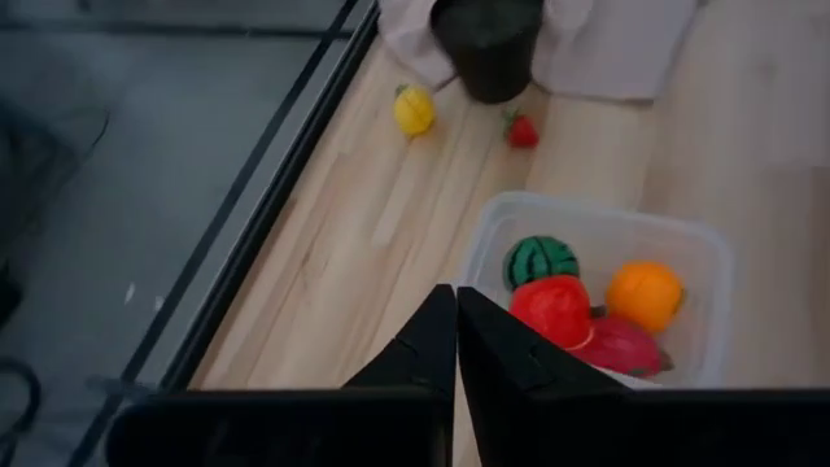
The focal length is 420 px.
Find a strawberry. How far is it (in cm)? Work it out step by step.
Pixel: (520, 131)
Edges: (521, 114), (521, 147)
Apparent size = 147 - 114 = 33 px
Real size ~ 3.4 cm
Distance = focal length * real size / apparent size = 420 * 3.4 / 33 = 43.3 cm
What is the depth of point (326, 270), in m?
0.456
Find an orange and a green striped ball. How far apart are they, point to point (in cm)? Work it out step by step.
Orange: pixel (643, 296), depth ~ 31.3 cm
Green striped ball: pixel (540, 258), depth ~ 33.3 cm
Gap across the image ~ 7.7 cm
Depth gap = 33.3 - 31.3 = 2.0 cm
Distance = sqrt(gap across the image**2 + depth gap**2) = sqrt(7.7**2 + 2.0**2) = 8.0 cm
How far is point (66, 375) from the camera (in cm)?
153.5
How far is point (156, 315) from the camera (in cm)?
155.1
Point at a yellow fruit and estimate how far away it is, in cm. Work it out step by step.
Pixel: (413, 101)
Edges: (414, 87), (414, 135)
Apparent size = 135 - 87 = 48 px
Real size ~ 5.4 cm
Distance = focal length * real size / apparent size = 420 * 5.4 / 48 = 47.2 cm
